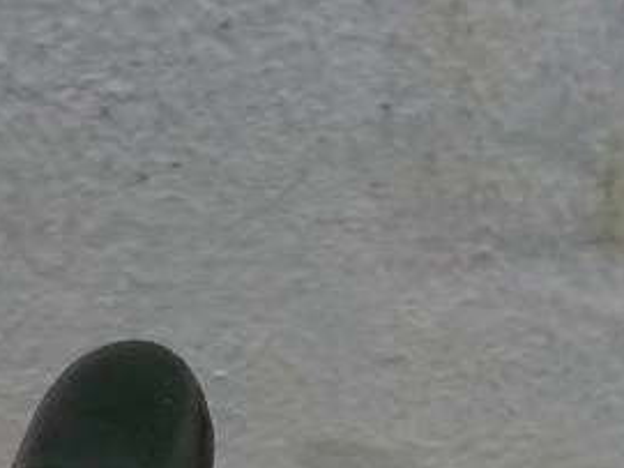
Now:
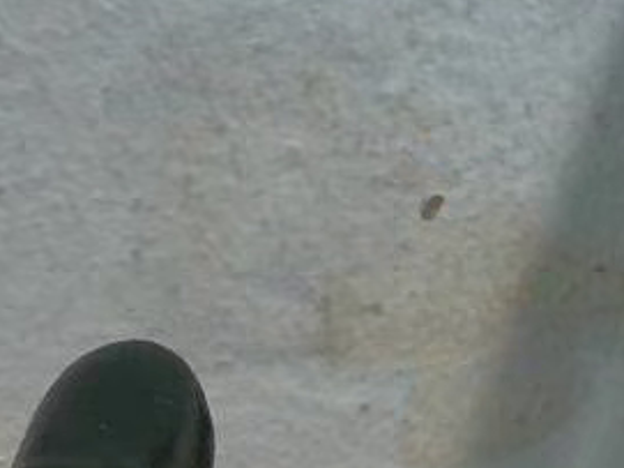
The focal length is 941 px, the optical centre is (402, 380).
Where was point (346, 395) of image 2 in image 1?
[621, 298]
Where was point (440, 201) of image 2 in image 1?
out of view
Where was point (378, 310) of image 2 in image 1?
out of view
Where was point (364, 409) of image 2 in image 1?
out of view
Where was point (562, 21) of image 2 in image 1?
out of view
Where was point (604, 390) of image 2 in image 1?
out of view
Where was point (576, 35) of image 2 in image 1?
out of view
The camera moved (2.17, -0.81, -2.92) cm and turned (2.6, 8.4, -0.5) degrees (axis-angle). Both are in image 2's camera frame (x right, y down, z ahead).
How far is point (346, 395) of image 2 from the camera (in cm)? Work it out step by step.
In image 1: (621, 298)
Lens distortion: small
Without the rotation = (621, 298) rotated by (-2.6, -8.4, 0.5) degrees = (479, 344)
Parallax in x = 479 − 346 = 133 px
Pixels from centre = 479 − 402 = 77 px
Depth = (focal length × move right − pixels from centre × move ahead) ÷ parallax = (941 × 2.17 − 77 × (-2.92)) ÷ 133 = (2041.97 − (-224.84)) ÷ 133 = 2266.81 ÷ 133 = 17.0 cm
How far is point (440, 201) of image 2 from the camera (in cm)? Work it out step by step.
In image 1: out of view, so can't triangulate
Depth by eye ≈ 15.4 cm
